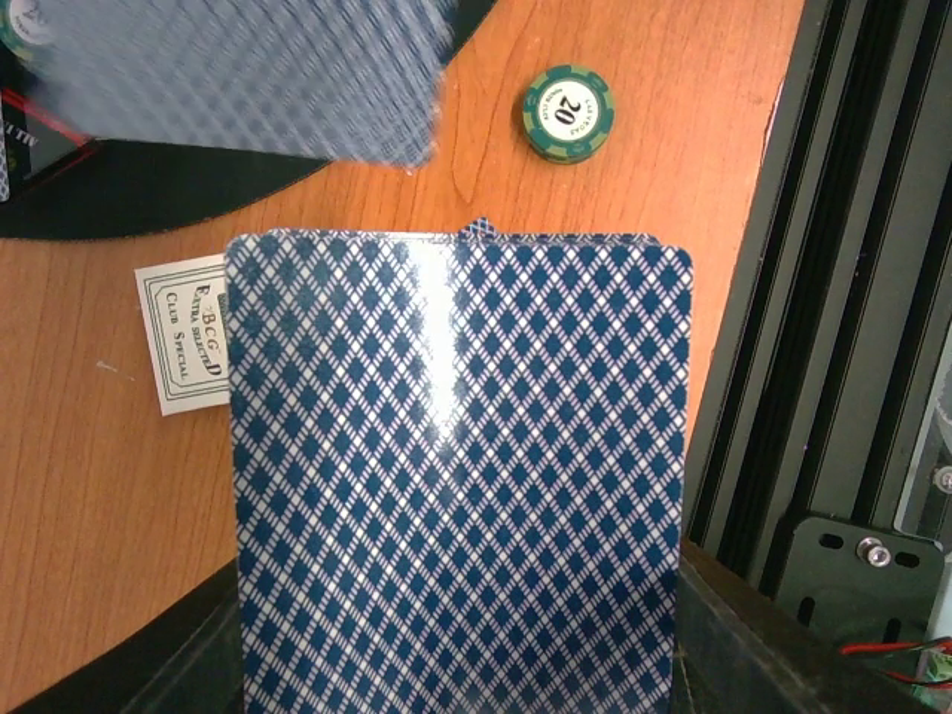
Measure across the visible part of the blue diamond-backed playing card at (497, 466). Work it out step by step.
Physical span: about 5.8 cm
Opposite edges: (236, 468), (682, 466)
Apparent span = sqrt((682 - 236)^2 + (468 - 466)^2) = 446 px
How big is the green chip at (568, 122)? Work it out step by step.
Physical span: about 4.3 cm
Opposite edges: (568, 64), (568, 162)
Apparent span = 162 - 64 = 98 px
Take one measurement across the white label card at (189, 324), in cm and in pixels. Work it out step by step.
Physical span: about 6.4 cm
Opposite edges: (178, 262), (204, 406)
Apparent span = sqrt((204 - 178)^2 + (406 - 262)^2) = 146 px
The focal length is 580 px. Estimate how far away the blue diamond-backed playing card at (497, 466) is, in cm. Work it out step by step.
Distance = focal length * physical span / apparent span = 580 * 5.8 / 446 = 7.5 cm
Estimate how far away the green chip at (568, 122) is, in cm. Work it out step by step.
Distance = focal length * physical span / apparent span = 580 * 4.3 / 98 = 25.4 cm
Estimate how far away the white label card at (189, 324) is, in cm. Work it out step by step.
Distance = focal length * physical span / apparent span = 580 * 6.4 / 146 = 25.4 cm
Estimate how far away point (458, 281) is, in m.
0.074
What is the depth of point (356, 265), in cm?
7.2
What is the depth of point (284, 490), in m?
0.072
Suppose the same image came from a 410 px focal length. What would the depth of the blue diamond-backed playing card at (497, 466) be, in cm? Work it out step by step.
Distance = focal length * physical span / apparent span = 410 * 5.8 / 446 = 5.3 cm
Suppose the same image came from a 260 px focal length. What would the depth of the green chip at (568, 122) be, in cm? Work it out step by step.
Distance = focal length * physical span / apparent span = 260 * 4.3 / 98 = 11.4 cm
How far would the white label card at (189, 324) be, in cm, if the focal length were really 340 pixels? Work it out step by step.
Distance = focal length * physical span / apparent span = 340 * 6.4 / 146 = 14.9 cm
